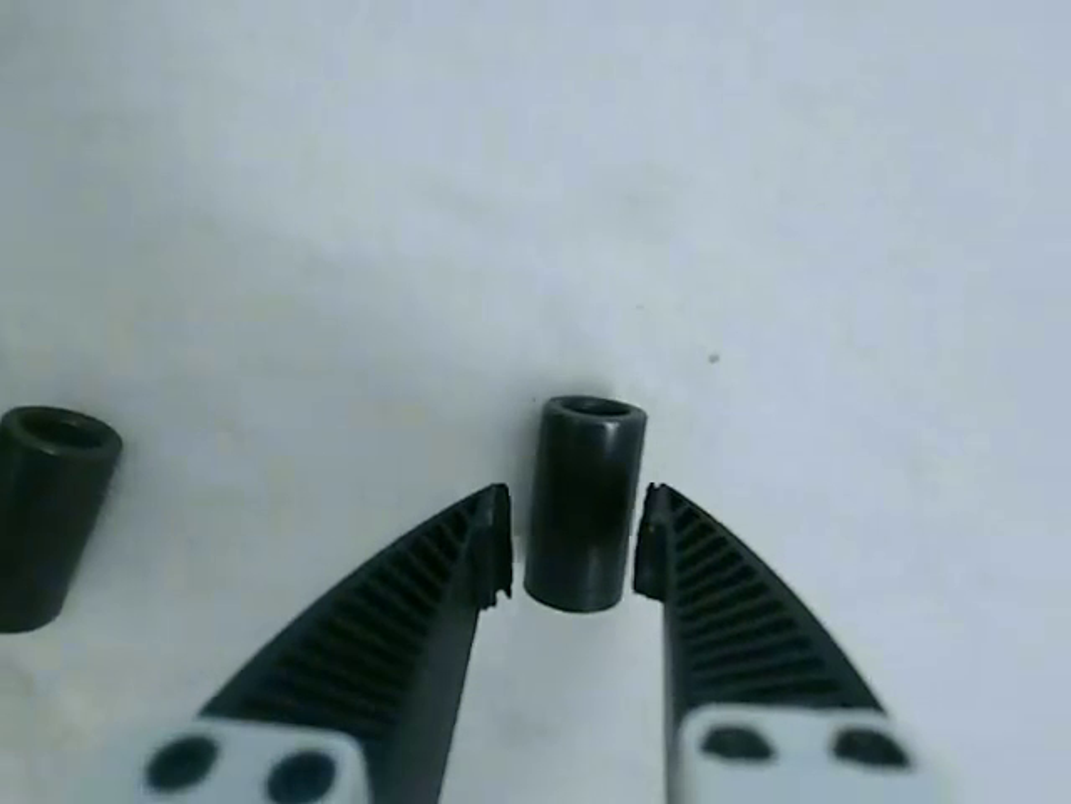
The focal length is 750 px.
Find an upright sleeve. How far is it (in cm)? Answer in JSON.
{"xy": [583, 463], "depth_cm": 11.9}
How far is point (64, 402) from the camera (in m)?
0.130
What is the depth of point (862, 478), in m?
0.141
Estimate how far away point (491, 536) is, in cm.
11.7
